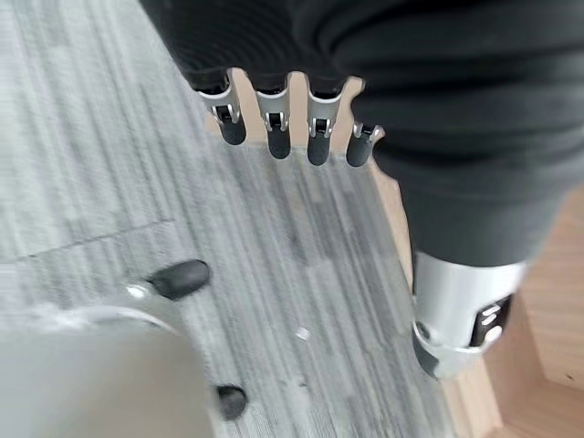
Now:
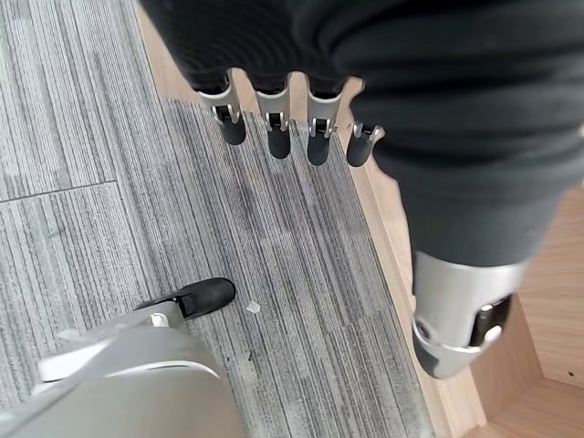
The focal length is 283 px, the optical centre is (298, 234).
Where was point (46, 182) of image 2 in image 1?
[107, 225]
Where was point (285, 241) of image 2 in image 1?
[326, 268]
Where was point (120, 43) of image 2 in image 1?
[166, 74]
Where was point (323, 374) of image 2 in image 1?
[365, 391]
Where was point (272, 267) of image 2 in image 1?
[316, 294]
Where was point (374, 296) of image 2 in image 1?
[405, 314]
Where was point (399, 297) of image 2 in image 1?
hidden
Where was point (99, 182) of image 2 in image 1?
[157, 221]
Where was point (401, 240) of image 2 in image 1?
hidden
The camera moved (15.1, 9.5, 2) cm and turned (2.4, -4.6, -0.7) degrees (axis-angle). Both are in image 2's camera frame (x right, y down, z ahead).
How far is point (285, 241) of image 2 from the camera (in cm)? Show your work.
Match in image 1: (326, 268)
Lens distortion: small
With the camera's turn undone = (326, 268) rotated by (-2.4, 4.6, 0.7) degrees = (349, 281)
Parallax in x = 349 − 285 = 64 px
Pixels from centre = 349 − 298 = 51 px
Depth = (focal length × move right − pixels from centre × move ahead) ÷ parallax = (283 × 15.1 − 51 × 2) ÷ 64 = (4273.3 − 102) ÷ 64 = 4171.3 ÷ 64 = 65.2 cm
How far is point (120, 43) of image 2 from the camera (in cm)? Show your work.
Match in image 1: (166, 74)
Lens distortion: small
With the camera's turn undone = (166, 74) rotated by (-2.4, 4.6, 0.7) degrees = (197, 93)
Parallax in x = 197 − 120 = 77 px
Pixels from centre = 197 − 298 = -101 px
Depth = (focal length × move right − pixels from centre × move ahead) ÷ parallax = (283 × 15.1 − (-101) × 2) ÷ 77 = (4273.3 − (-202)) ÷ 77 = 4475.3 ÷ 77 = 58.1 cm
